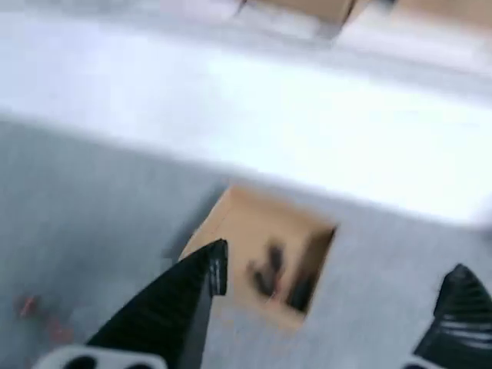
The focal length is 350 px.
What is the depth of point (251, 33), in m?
0.413
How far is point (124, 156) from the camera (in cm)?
56.6
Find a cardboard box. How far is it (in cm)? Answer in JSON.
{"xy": [250, 219], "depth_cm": 50.1}
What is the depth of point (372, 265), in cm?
47.4
